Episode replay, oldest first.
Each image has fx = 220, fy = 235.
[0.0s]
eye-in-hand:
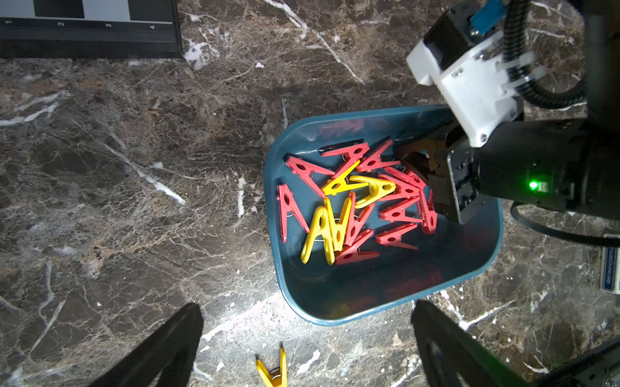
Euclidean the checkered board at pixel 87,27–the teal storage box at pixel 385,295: 13 in
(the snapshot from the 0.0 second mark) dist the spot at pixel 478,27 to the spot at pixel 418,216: 7 in
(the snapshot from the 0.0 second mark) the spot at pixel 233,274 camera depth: 9 in
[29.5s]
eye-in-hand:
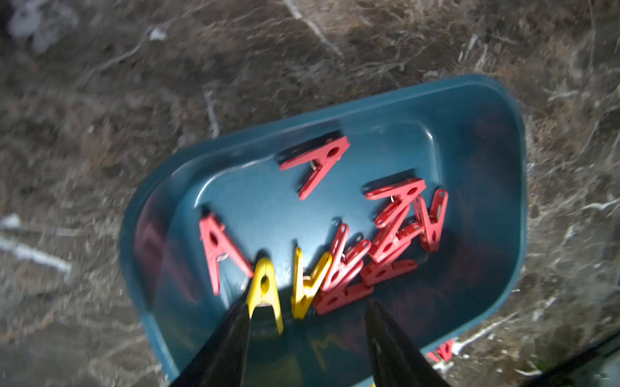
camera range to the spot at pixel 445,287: 7 in
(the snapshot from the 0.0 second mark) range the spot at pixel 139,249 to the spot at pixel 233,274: 4 in
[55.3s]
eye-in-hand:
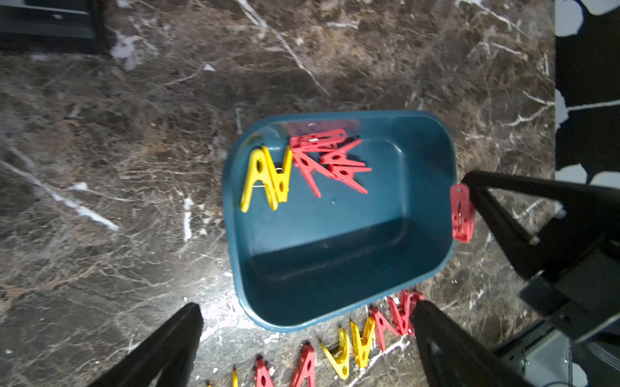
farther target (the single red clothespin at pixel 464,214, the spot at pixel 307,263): the spot at pixel 307,263
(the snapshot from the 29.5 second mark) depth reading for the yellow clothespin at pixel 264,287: 7 in
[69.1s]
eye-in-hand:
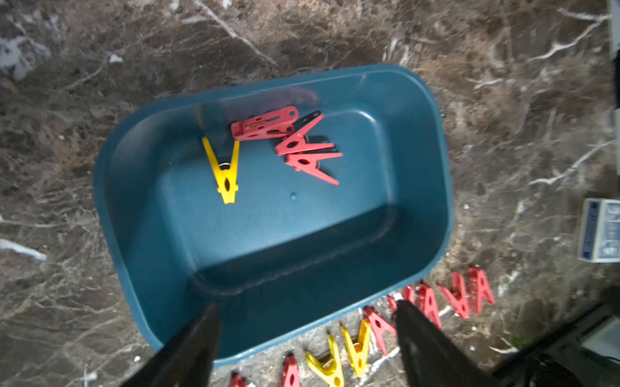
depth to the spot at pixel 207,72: 8 in
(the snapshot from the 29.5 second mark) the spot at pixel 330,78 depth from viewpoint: 7 in
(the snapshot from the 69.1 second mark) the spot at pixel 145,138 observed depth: 6 in
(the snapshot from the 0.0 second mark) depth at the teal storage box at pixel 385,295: 8 in
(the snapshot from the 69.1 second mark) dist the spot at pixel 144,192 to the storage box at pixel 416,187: 9 in
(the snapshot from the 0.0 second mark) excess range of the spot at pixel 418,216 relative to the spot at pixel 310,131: 3 in
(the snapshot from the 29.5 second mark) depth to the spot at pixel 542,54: 9 in
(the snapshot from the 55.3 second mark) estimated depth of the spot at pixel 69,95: 7 in
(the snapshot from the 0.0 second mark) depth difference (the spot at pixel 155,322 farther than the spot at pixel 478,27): 2 in
